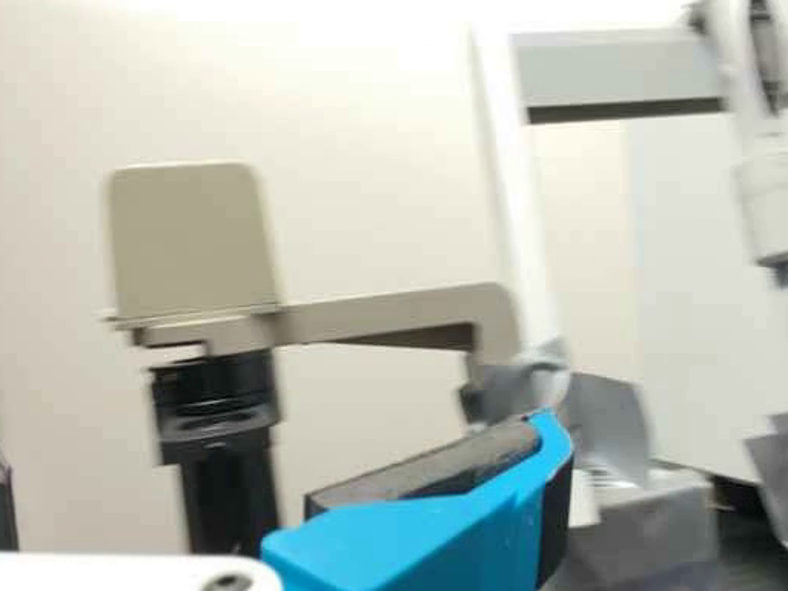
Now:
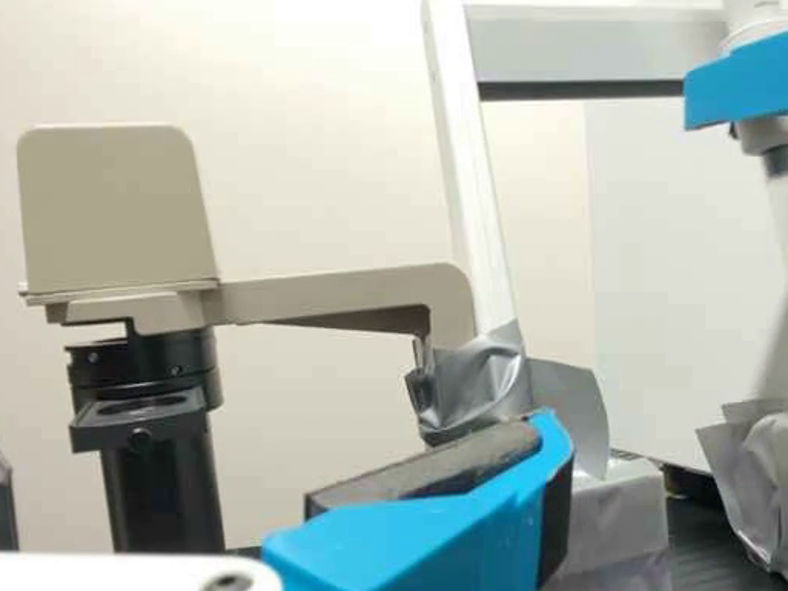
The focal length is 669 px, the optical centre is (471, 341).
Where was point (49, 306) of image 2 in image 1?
[134, 330]
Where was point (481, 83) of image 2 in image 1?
[531, 108]
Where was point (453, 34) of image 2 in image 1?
[497, 63]
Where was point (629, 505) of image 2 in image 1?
[673, 516]
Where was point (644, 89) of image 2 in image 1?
[683, 108]
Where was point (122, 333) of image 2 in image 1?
[197, 355]
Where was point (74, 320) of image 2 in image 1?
[156, 343]
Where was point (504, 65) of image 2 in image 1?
[553, 89]
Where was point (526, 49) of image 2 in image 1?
[567, 74]
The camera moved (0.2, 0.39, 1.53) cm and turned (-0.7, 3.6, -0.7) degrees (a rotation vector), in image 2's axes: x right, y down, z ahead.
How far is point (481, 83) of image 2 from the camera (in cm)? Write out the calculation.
Same point in image 1: (531, 108)
Lens distortion: small
Corrected for the turn = (531, 108) rotated by (0.7, -3.6, 0.7) degrees = (492, 100)
Parallax in y = 100 - 83 = 17 px
Pixels from centre = 100 - 341 = -241 px
Depth = (focal length · move down - pixels from centre · move ahead) / parallax = (669 · 0.39 - (-241) · 1.53) / 17 = (260.91 - (-368.73)) / 17 = 629.64 / 17 = 37.0 cm
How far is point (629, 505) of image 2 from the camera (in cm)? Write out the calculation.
Same point in image 1: (673, 516)
Lens distortion: small
Corrected for the turn = (673, 516) rotated by (0.7, -3.6, 0.7) degrees = (625, 507)
Parallax in x = 625 - 629 = -4 px, too small to triangulate
Depth ≈ 34.7 cm
